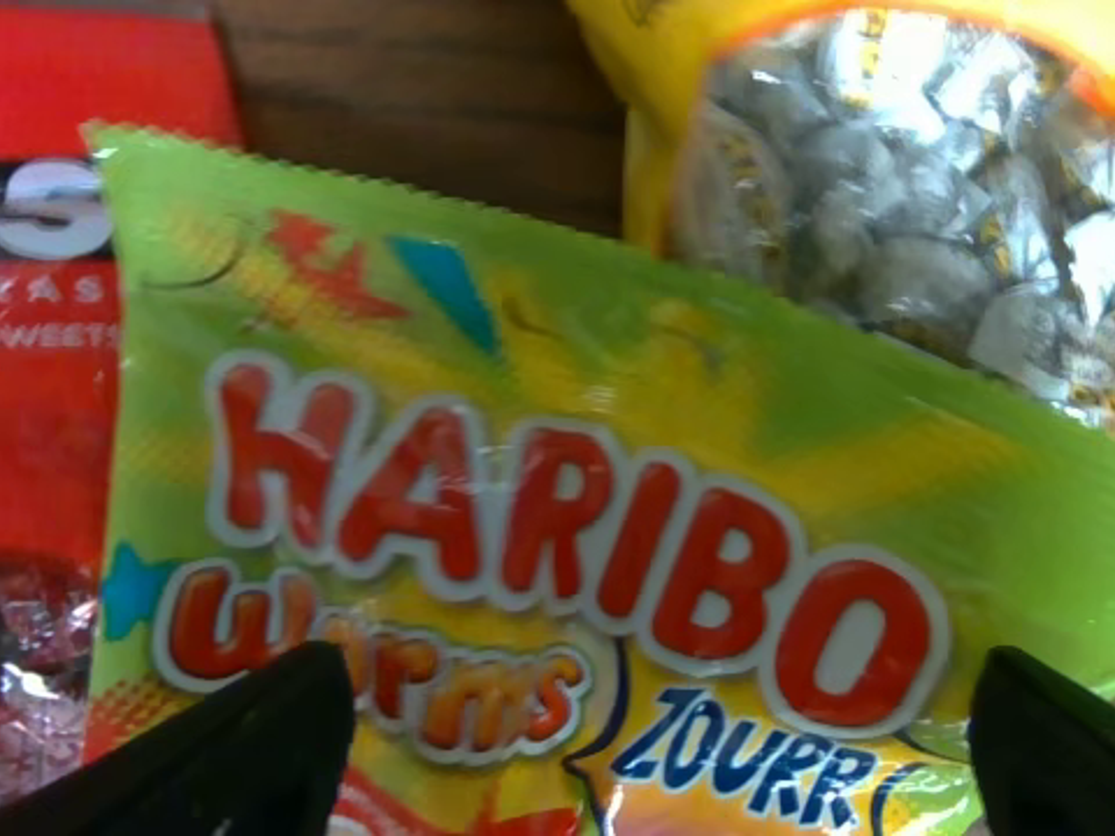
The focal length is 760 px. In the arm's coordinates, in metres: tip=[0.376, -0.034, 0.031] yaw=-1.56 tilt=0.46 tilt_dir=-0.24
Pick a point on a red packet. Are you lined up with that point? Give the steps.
Red packet: at (29, 68)
Going straight down, the gripper lands at: (644, 676)
Gap right in the picture: about -0.088 m
Gap up in the picture: about 0.083 m
Picture right, in the arm's axes = (cos(yaw), sin(yaw)) = (cos(-1.56), sin(-1.56)) = (0.011, -1.000)
Picture up, in the arm's axes = (-sin(yaw), cos(yaw)) = (1.000, 0.011)
Move = gap right * picture right + gap up * picture up = -0.088 * (0.011, -1.000) + 0.083 * (1.000, 0.011) = (0.082, 0.089) m
Target = tip + move = (0.376, -0.034) + (0.082, 0.089) = (0.458, 0.055) m
Distance to move = sqrt(0.082^2 + 0.089^2) = 0.121 m
Lined up (within 0.02 m)? 0.121 >= 0.02, so no
